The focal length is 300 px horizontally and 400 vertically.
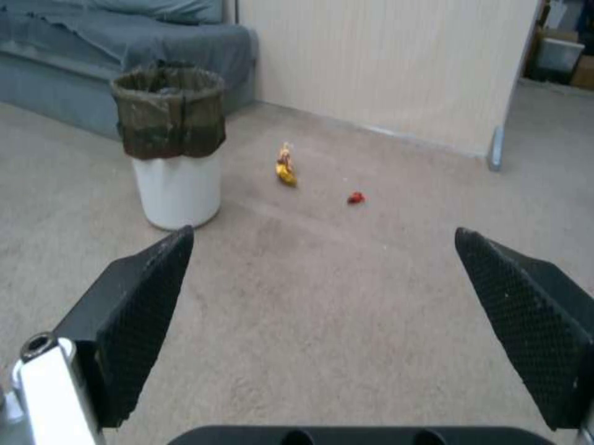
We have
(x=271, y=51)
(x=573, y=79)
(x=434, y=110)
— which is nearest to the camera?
(x=434, y=110)

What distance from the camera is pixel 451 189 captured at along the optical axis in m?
1.046

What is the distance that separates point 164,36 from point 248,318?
943 millimetres

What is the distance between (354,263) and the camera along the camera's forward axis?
685 millimetres

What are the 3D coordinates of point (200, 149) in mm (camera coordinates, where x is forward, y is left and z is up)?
(706, 230, 128)

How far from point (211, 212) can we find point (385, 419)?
0.562 meters

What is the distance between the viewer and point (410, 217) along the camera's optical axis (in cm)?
86.4

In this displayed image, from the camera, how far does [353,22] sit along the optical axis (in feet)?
4.660

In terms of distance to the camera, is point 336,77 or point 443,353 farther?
point 336,77

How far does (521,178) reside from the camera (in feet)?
3.884

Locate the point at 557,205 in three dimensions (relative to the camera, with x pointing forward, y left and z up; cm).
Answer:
(102.0, -89.5, 4.1)

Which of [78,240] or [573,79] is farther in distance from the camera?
[573,79]

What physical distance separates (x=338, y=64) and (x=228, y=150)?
28.12 inches

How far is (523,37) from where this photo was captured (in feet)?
3.932

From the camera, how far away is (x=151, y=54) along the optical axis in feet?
3.369

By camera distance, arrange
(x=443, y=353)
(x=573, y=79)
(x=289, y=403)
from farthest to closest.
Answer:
(x=573, y=79)
(x=443, y=353)
(x=289, y=403)

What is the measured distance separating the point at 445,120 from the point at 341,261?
1037 mm

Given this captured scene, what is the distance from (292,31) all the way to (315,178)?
82.4 cm

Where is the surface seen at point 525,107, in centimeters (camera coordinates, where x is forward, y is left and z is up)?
(230.9, -177.3, 66.7)

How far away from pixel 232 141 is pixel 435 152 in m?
0.895

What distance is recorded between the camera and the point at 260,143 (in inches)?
48.52

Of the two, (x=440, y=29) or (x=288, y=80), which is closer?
(x=440, y=29)

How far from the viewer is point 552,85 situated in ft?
11.102
